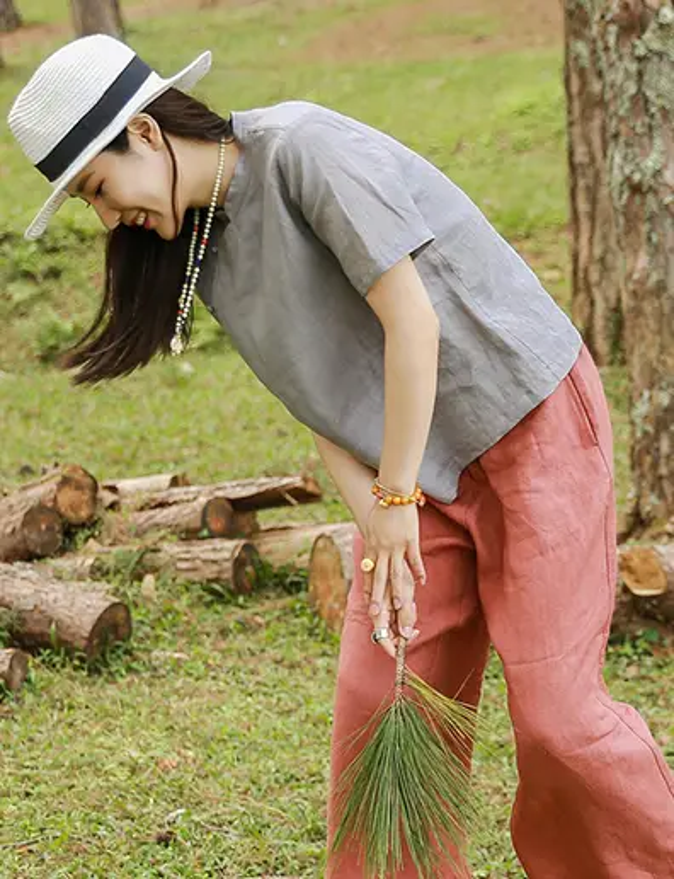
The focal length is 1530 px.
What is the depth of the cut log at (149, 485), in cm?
578.1
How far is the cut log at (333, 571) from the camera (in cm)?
487.5
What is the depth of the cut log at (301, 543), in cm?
525.4
